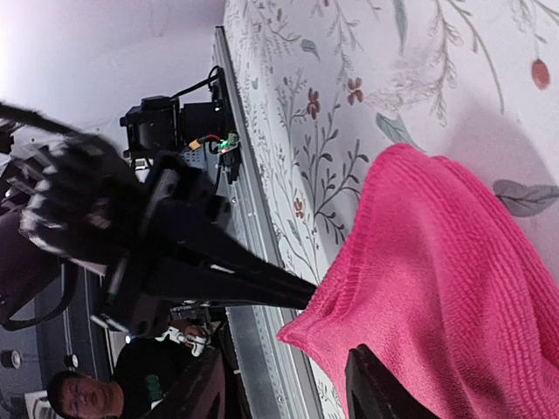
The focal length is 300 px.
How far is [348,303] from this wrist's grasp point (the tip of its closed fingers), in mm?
41

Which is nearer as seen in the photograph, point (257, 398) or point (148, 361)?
point (257, 398)

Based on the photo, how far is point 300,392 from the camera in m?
0.26

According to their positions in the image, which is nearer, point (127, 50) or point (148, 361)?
point (127, 50)

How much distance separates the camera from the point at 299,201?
0.21 metres

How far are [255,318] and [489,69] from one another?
0.40m

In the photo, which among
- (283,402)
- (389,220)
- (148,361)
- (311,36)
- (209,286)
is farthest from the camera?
(148,361)

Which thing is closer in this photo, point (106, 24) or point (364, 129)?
point (364, 129)

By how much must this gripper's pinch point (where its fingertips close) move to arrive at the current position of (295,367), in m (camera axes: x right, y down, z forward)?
(0.013, 0.107, 0.173)

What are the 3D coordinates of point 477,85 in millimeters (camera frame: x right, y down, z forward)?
(60, -37, 71)

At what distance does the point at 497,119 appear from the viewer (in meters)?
0.07

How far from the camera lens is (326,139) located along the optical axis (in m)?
0.17

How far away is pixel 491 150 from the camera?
7.1 centimetres

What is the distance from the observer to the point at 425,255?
8.1 cm

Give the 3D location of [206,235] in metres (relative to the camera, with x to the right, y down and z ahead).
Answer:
(-0.035, 0.013, 0.135)

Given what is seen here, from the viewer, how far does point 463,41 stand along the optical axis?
7.2 cm

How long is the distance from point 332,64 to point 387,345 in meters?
0.14

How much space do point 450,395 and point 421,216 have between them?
0.06 metres

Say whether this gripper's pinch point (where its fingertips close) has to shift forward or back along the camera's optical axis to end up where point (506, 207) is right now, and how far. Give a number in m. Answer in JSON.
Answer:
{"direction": "back", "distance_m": 0.025}

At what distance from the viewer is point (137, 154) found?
38.0 centimetres

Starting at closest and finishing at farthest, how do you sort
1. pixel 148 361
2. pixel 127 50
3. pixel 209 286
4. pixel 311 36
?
pixel 209 286 → pixel 311 36 → pixel 127 50 → pixel 148 361

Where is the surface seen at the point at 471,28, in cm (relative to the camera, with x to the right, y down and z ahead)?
(5.9, -5.5, 6.7)

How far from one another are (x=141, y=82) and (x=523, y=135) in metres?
0.67

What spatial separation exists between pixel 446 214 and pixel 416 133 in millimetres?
46

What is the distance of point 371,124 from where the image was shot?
126mm

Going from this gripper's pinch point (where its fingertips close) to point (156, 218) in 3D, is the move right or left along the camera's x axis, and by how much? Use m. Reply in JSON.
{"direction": "left", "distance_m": 0.061}
